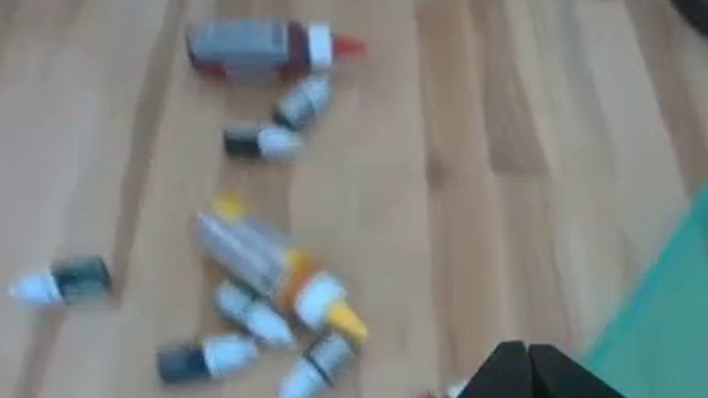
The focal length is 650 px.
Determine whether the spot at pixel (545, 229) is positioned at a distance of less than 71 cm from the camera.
Yes
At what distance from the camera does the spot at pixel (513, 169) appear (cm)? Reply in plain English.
From where the picture was taken, the spot at pixel (513, 169) is about 43.0 cm away.
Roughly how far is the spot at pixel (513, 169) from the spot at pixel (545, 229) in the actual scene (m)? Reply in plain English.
The distance of the spot at pixel (513, 169) from the spot at pixel (545, 229) is about 0.051 m.
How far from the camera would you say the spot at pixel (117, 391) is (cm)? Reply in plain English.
The spot at pixel (117, 391) has a depth from the camera of 35.8 cm.
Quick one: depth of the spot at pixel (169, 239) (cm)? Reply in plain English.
Relative to the camera, the spot at pixel (169, 239) sits at a depth of 41.3 cm.
